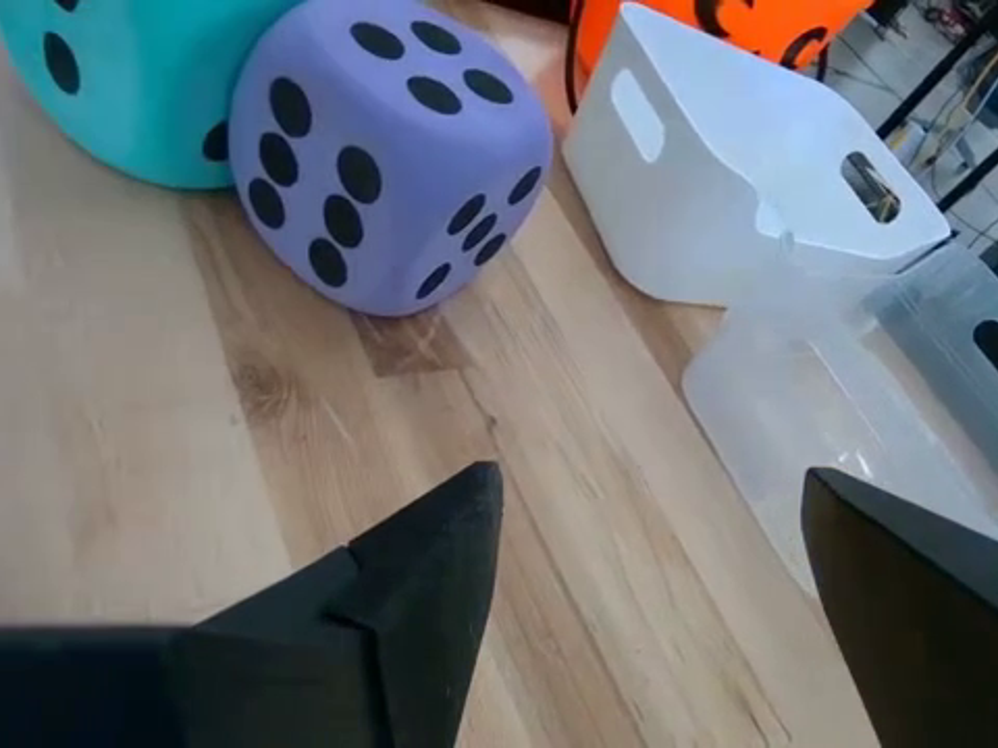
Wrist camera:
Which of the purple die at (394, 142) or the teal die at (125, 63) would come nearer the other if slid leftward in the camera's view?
The purple die.
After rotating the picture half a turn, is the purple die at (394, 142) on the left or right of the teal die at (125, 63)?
Left.
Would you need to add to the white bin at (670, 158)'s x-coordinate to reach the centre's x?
No.
